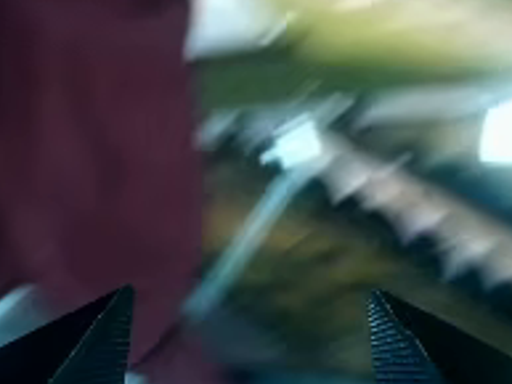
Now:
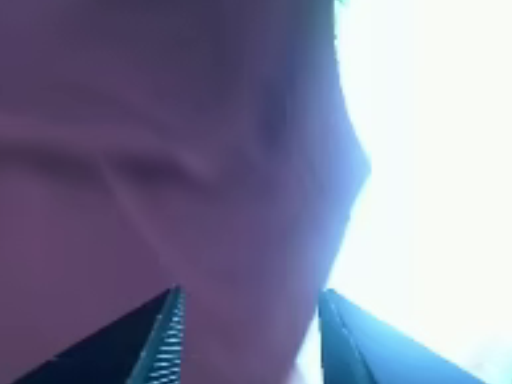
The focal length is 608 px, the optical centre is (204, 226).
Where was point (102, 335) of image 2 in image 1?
on the gripper
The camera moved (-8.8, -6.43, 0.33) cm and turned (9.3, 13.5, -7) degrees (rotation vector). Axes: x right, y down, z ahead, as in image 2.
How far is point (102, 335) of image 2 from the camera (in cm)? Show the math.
In image 1: it moves with the camera, so can't triangulate
Estimated depth: about 13.8 cm
